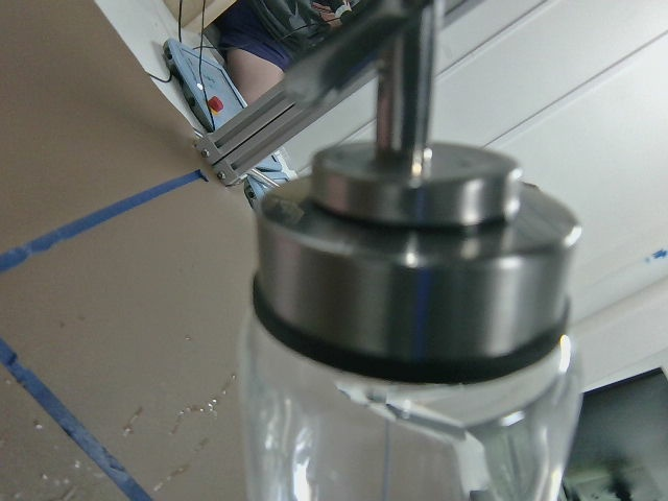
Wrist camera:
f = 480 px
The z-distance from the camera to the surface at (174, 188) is 507 mm.
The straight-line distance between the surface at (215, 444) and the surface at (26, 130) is 276 mm.
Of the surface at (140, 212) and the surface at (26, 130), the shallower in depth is the surface at (26, 130).
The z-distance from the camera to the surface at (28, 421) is 251 mm.
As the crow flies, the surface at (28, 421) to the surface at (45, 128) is 240 mm.
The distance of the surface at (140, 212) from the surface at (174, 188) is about 80 mm.
